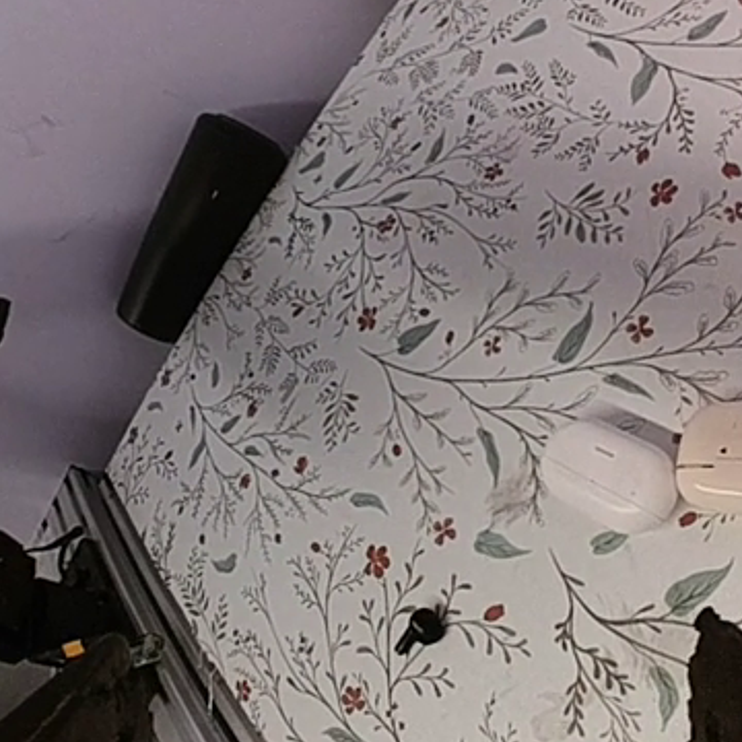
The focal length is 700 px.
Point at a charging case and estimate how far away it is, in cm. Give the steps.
Location: (598, 468)
Edges: (590, 515), (629, 436)
Span in pixels = sqrt((629 - 590)^2 + (515 - 436)^2) = 88 px
True span: about 3.7 cm
Distance from the camera = focal length * true span / span in pixels = 700 * 3.7 / 88 = 29.4 cm
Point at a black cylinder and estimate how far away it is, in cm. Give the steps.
Location: (227, 170)
Edges: (145, 334), (248, 128)
Span in pixels = sqrt((248 - 145)^2 + (334 - 128)^2) = 230 px
True span: about 21.3 cm
Distance from the camera = focal length * true span / span in pixels = 700 * 21.3 / 230 = 64.8 cm
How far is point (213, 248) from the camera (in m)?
0.63
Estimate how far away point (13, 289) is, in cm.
59.8
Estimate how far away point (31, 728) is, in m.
0.07
